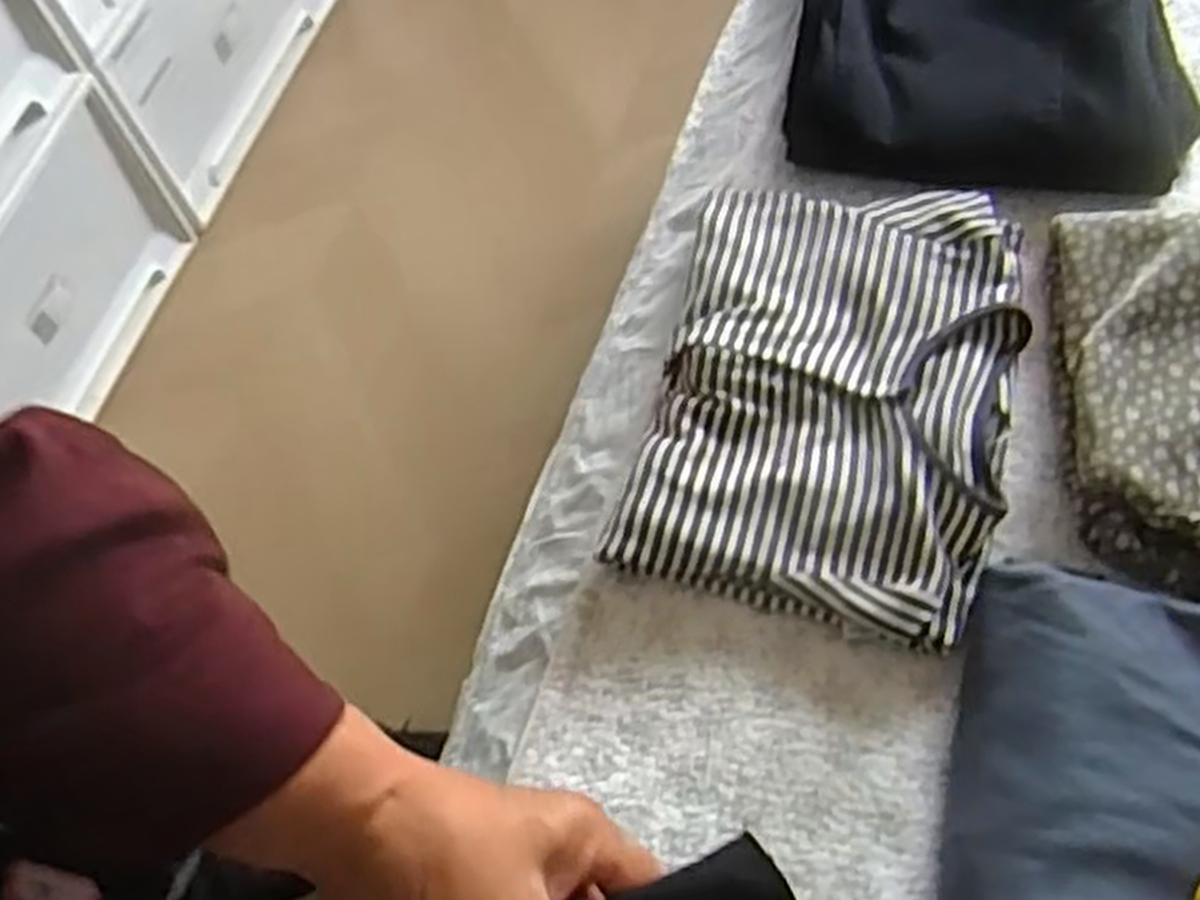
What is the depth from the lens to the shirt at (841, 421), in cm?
68.0
